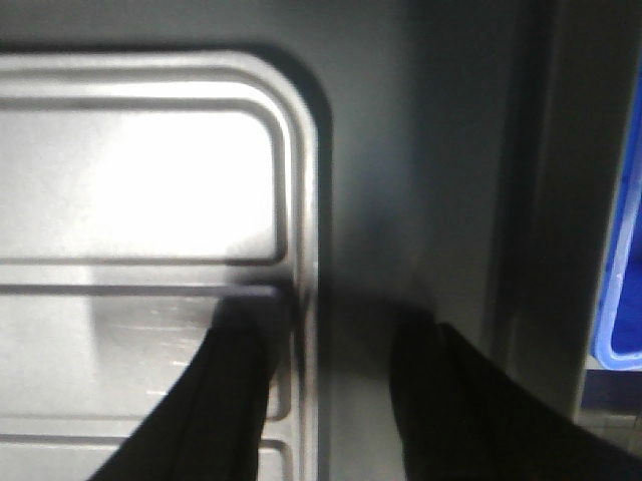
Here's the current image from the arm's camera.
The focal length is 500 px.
is the spot at x=325, y=331 closer than 0.2 m to the camera
1: Yes
2: No
-> 1: Yes
Please identify which of the spot at x=22, y=380 and the spot at x=61, y=52 is nearest the camera.
1: the spot at x=22, y=380
2: the spot at x=61, y=52
-> 2: the spot at x=61, y=52
Please determine how far apart the spot at x=477, y=223 and the spot at x=61, y=52 are.
1: 0.098 m
2: 0.059 m
3: 0.035 m
4: 0.163 m
-> 1: 0.098 m
Give the depth of the spot at x=598, y=248 relative to the camera.
1: 0.053 m
2: 0.104 m
3: 0.203 m
4: 0.397 m
-> 2: 0.104 m
Which is the far one, the spot at x=477, y=223 or the spot at x=569, y=34?
1: the spot at x=569, y=34
2: the spot at x=477, y=223
-> 2: the spot at x=477, y=223
I'd like the distance from the camera to the spot at x=114, y=95.
1: 0.105 m
2: 0.015 m
3: 0.029 m
4: 0.055 m
-> 1: 0.105 m
